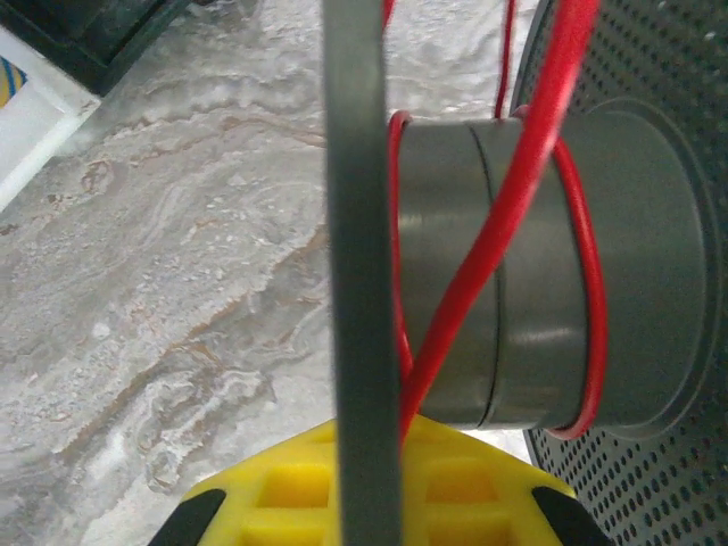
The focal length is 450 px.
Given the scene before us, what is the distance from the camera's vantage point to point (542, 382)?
89 millimetres

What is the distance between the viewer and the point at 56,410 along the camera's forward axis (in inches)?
11.01

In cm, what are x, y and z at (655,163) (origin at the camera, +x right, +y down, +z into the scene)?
(5.8, -2.2, 9.0)

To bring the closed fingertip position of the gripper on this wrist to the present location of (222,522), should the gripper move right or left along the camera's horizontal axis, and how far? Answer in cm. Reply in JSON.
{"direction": "left", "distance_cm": 2.0}

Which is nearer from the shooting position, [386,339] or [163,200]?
[386,339]

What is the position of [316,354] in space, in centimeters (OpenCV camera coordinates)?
(-3.3, 5.0, 28.0)

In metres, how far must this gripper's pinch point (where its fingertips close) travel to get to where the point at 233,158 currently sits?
0.220

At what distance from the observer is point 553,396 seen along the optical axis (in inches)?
3.54

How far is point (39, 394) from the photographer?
278mm

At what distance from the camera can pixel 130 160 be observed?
267 millimetres

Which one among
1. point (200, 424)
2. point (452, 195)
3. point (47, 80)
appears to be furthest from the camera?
point (200, 424)

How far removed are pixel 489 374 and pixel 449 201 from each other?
0.035 meters

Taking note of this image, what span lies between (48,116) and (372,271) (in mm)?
263

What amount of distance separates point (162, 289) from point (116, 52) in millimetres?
132

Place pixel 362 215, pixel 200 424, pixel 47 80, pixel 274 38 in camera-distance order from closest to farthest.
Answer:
1. pixel 362 215
2. pixel 47 80
3. pixel 274 38
4. pixel 200 424

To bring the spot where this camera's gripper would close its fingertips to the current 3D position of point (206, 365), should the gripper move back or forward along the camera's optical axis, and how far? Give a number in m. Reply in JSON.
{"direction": "forward", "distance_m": 0.186}

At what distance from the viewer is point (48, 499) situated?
28.5cm

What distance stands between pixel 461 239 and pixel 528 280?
0.048 ft

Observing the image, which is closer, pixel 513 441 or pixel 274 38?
pixel 274 38

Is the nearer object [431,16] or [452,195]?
[452,195]

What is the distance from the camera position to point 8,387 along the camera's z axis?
0.278 metres

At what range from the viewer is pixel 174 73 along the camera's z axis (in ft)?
0.862

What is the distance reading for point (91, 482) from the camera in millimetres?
284

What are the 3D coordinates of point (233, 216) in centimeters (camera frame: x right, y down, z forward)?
(-8.3, -3.5, 27.1)

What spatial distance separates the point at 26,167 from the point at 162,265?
0.085 meters

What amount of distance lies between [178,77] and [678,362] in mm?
282

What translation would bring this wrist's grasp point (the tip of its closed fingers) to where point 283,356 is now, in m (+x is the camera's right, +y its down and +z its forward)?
(-0.055, 0.017, 0.186)
